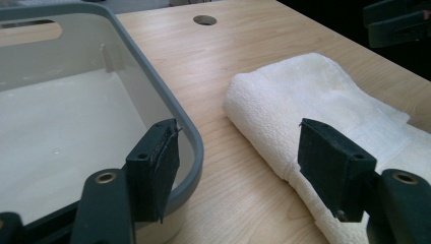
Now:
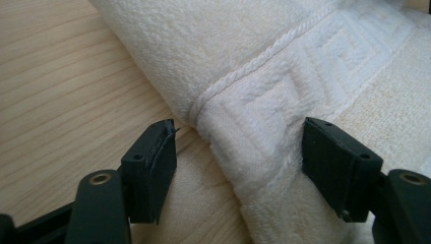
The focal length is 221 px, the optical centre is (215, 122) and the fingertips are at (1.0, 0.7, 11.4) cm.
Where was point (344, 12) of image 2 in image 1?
[364, 127]
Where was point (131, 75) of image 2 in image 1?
[245, 153]
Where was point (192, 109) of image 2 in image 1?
[287, 168]
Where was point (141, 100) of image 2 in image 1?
[252, 168]
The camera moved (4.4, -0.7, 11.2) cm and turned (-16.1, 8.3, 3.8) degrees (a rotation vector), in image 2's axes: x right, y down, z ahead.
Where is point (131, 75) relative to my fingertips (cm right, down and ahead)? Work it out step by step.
Match in image 1: (245, 153)
Lens distortion: small
With the camera's turn undone = (245, 153) rotated by (16.1, -8.3, -3.8) degrees = (213, 89)
Disparity in x = 213 - 131 = 82 px
Pixels from centre = 213 - 215 = -2 px
Depth = (focal length * move right - pixels from centre * move ahead) / disparity = (221 * 4.4 - (-2) * 11.2) / 82 = (972.4 - (-22.4)) / 82 = 994.8 / 82 = 12.1 cm
Right of the camera = (x - centre x) * depth / focal length = (131 - 215) * 12.1 / 221 = -4.6 cm
Down from the camera = (y - centre y) * depth / focal length = (75 - 122) * 12.1 / 221 = -2.6 cm
From the fingertips = (right, down, depth) - fingertips = (-4.6, -2.6, 12.1) - (1.0, 0.7, 11.4) = (-5.6, -3.3, 0.7) cm
Is that point where the fingertips would close? no
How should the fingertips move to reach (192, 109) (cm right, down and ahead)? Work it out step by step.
Match in image 1: (287, 168)
Lens distortion: small
With the camera's turn undone = (287, 168) rotated by (16.1, -8.3, -3.8) degrees = (253, 101)
Disparity in x = 253 - 192 = 61 px
Pixels from centre = 253 - 215 = 38 px
Depth = (focal length * move right - pixels from centre * move ahead) / disparity = (221 * 4.4 - 38 * 11.2) / 61 = (972.4 - 425.6) / 61 = 546.8 / 61 = 9.0 cm
Right of the camera = (x - centre x) * depth / focal length = (192 - 215) * 9.0 / 221 = -0.9 cm
Down from the camera = (y - centre y) * depth / focal length = (109 - 122) * 9.0 / 221 = -0.5 cm
From the fingertips = (right, down, depth) - fingertips = (-0.9, -0.5, 9.0) - (1.0, 0.7, 11.4) = (-1.9, -1.2, -2.4) cm
Is that point where the fingertips would close? no
